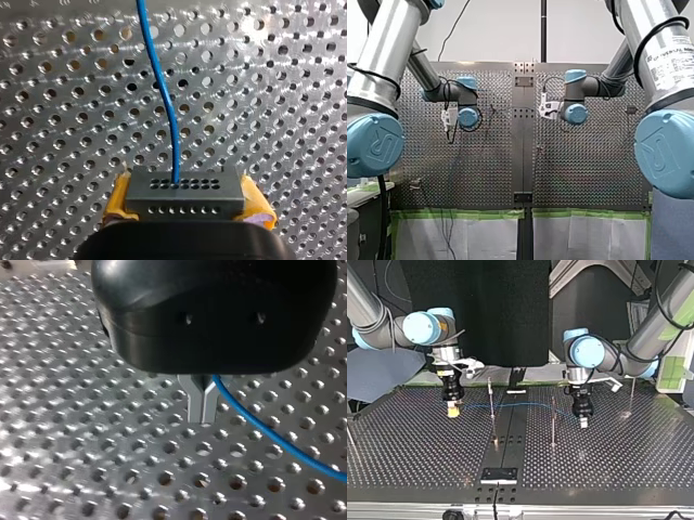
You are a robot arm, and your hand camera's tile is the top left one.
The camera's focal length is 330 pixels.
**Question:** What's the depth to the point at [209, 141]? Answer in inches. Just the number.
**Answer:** 10.8

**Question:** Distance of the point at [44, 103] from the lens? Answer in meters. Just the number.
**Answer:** 0.249

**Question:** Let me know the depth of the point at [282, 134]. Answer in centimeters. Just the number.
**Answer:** 27.9

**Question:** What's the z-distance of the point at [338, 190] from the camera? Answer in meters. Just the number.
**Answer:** 0.302

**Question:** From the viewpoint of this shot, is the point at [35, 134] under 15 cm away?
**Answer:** no

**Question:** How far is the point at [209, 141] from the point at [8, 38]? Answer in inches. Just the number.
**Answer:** 6.6

